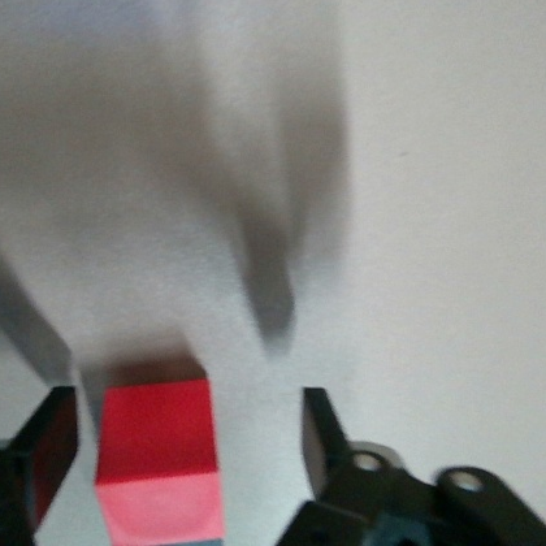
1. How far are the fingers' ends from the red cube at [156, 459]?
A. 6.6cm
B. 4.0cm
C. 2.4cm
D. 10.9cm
C.
